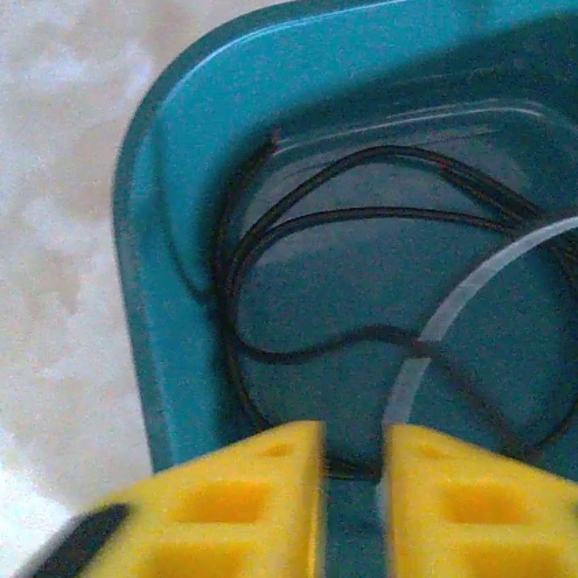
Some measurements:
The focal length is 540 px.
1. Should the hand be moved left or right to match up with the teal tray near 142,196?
left
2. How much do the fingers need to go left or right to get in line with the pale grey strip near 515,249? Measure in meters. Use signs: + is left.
-0.056
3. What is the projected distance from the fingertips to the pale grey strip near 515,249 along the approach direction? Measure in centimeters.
10.1
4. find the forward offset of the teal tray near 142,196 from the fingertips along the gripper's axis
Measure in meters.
0.047
